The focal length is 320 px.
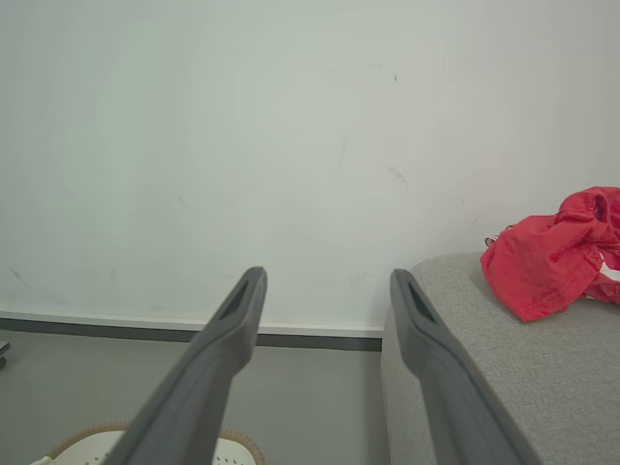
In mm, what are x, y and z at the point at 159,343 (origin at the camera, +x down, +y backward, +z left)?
(286, -812, 386)

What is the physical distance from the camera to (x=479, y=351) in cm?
30.6

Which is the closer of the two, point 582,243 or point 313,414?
point 582,243

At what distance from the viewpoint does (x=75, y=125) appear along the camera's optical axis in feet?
2.082

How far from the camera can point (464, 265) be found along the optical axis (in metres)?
0.454

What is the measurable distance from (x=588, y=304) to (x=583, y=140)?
14.34 inches

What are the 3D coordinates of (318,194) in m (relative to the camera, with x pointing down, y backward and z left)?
(-0.075, -0.629, -0.016)

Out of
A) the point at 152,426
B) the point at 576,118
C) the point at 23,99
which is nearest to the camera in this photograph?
the point at 152,426

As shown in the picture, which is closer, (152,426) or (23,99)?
(152,426)

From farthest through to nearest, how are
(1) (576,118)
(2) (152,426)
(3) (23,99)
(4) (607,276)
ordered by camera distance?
(3) (23,99), (1) (576,118), (4) (607,276), (2) (152,426)

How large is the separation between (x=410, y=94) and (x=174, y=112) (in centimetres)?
42.1

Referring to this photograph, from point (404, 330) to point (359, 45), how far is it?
55.3 centimetres

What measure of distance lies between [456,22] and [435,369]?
0.594 metres

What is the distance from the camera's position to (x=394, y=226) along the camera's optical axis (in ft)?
2.087

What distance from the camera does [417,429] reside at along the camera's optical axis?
303 millimetres

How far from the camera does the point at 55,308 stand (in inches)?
32.47

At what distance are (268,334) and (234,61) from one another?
22.60 inches

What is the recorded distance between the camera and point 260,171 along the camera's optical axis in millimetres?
627

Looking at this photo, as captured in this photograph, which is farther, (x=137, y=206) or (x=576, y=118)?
(x=137, y=206)

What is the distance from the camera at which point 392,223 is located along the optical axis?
0.634 m

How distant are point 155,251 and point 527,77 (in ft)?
2.602

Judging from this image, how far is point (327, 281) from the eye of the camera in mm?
705

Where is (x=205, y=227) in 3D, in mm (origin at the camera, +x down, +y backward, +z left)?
(-11, -686, 221)
